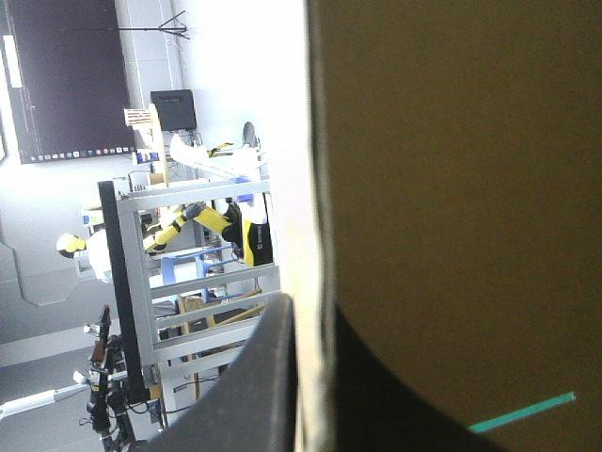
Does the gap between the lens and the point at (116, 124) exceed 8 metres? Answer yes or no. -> No
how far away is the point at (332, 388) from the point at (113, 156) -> Around 4.54 metres
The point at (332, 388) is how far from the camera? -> Around 0.07 metres
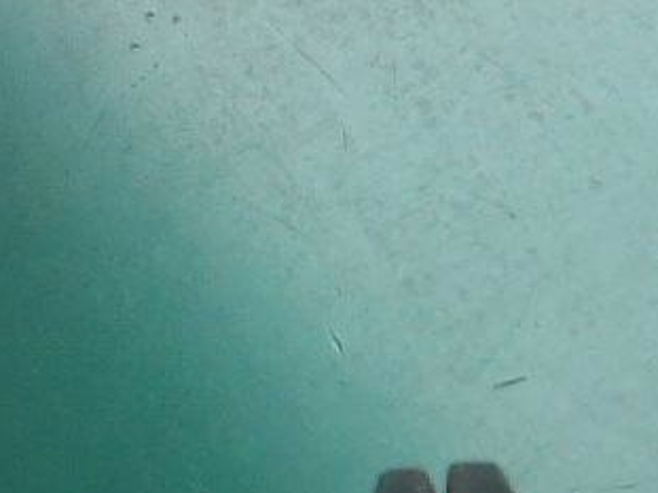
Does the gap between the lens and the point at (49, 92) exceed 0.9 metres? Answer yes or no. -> No
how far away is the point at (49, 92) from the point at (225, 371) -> Around 0.13 metres
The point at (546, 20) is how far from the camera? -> Around 0.32 metres
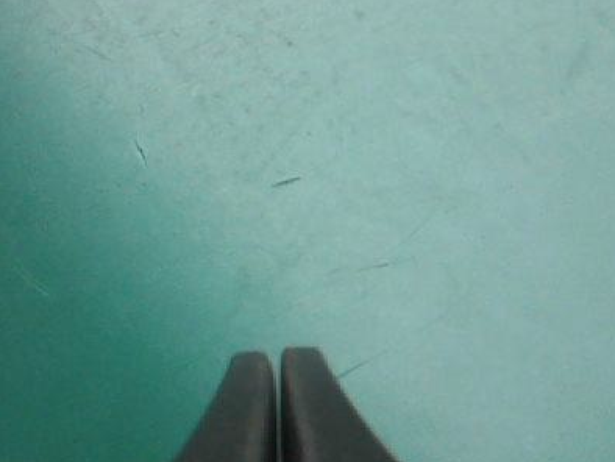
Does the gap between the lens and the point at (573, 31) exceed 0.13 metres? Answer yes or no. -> Yes
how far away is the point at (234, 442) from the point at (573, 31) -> Around 0.20 metres
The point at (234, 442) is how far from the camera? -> Around 0.09 metres
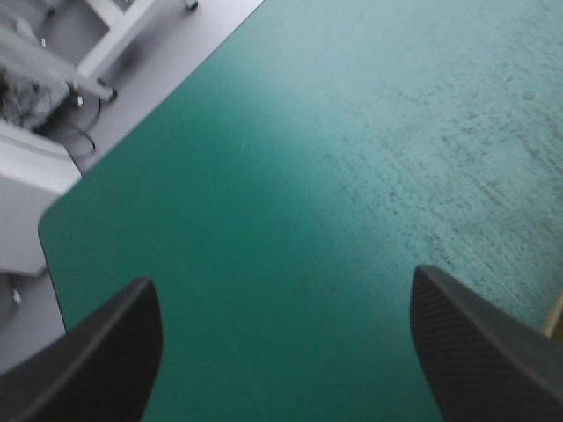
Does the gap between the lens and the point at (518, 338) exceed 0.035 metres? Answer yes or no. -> Yes
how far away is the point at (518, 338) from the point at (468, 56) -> Around 0.41 metres
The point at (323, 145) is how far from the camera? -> Around 0.48 metres
